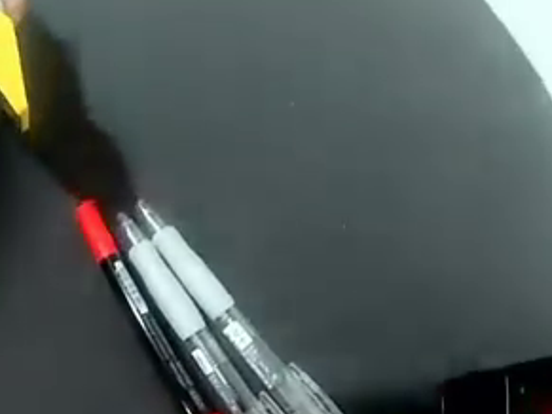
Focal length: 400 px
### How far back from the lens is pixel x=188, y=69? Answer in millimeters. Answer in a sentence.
Seen from the camera, pixel x=188, y=69 lies at a depth of 211 mm.

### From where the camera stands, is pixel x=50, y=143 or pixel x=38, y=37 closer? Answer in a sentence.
When pixel x=50, y=143 and pixel x=38, y=37 are compared by distance to the camera, the closer is pixel x=50, y=143.

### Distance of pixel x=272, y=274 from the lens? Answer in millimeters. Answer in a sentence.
The camera sees pixel x=272, y=274 at a depth of 163 mm.

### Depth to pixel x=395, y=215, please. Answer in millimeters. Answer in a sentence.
The estimated depth of pixel x=395, y=215 from the camera is 201 mm.

